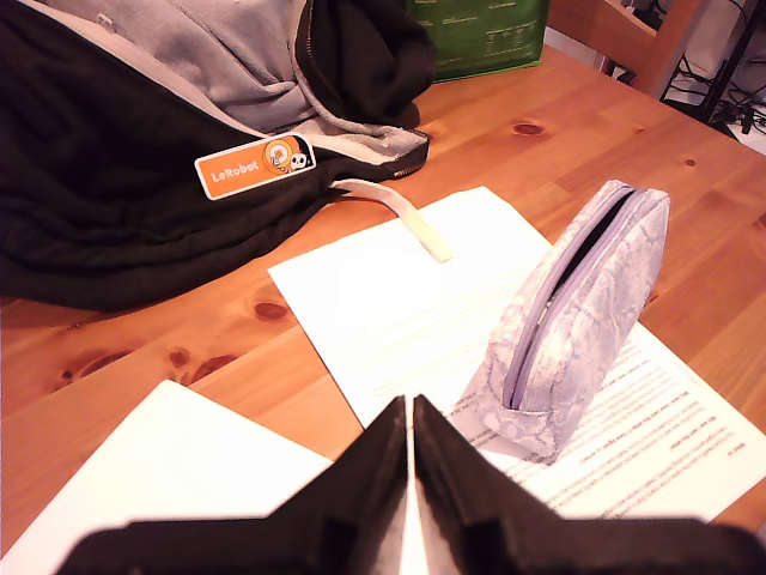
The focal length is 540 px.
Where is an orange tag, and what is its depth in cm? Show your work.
Pixel: (254, 164)
Edges: (200, 181), (311, 146)
Span in pixels = √((311 − 200)² + (181 − 146)²) = 116 px
Actual span ≈ 10.1 cm
Distance = focal length × actual span / span in pixels = 540 × 10.1 / 116 = 47.0 cm
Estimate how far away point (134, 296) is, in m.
0.377
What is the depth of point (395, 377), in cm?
35.1
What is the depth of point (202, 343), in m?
0.365
